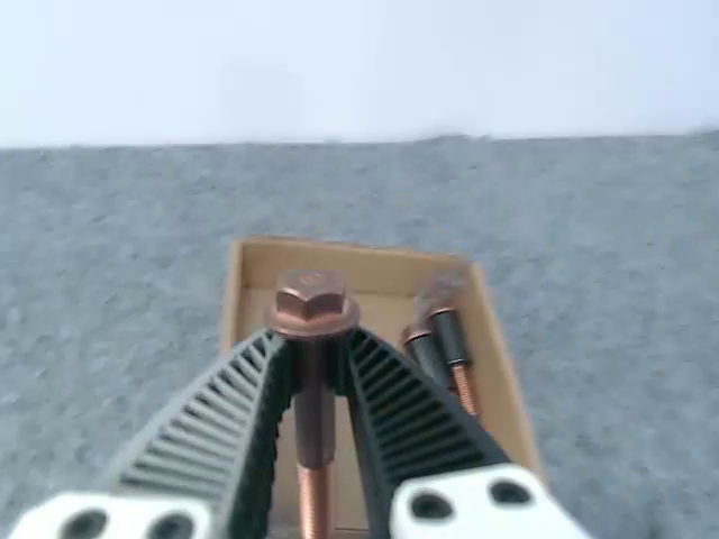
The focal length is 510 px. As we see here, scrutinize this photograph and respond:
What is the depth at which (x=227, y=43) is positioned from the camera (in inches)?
15.06

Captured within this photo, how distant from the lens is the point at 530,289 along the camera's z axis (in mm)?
393

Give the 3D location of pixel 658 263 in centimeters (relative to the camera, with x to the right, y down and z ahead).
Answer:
(25.6, -1.0, 43.3)

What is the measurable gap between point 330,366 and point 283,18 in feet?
1.108

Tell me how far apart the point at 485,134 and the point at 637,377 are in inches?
10.69

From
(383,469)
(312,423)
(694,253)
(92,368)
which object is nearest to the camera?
(383,469)

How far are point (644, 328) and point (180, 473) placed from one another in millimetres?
394

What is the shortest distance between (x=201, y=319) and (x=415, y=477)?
26.9cm

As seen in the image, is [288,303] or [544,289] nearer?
[288,303]

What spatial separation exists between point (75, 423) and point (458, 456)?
0.856ft

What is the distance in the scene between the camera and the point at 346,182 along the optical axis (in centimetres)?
43.4

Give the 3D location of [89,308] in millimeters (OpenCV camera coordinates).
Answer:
(-170, 21, 322)

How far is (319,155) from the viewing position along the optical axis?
1.470 feet

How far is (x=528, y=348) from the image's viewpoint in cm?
35.7

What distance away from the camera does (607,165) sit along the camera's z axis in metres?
0.505

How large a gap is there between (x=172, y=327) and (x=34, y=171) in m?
0.181

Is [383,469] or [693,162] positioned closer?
[383,469]

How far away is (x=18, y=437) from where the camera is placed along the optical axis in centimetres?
26.7

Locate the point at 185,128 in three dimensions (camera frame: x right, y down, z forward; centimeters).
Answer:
(-14.5, -12.4, 42.9)

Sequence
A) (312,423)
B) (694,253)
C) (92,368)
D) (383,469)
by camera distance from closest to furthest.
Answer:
(383,469) → (312,423) → (92,368) → (694,253)

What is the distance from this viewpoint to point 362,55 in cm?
41.4

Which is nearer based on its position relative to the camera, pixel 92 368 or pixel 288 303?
pixel 288 303

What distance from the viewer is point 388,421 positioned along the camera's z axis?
0.304 feet
